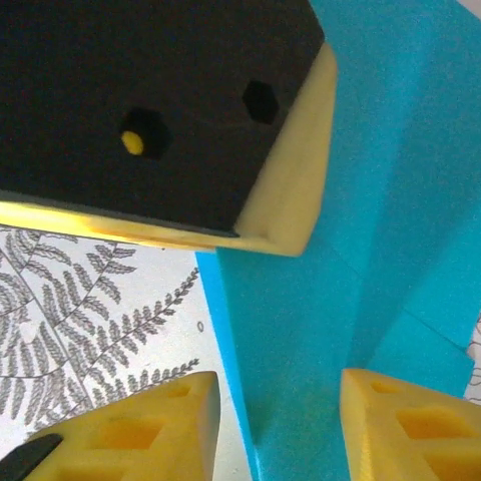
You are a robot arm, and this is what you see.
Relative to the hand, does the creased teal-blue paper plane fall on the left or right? right
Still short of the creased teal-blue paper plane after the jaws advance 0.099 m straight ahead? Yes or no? no
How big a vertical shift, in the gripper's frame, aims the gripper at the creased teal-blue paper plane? up 0.06 m
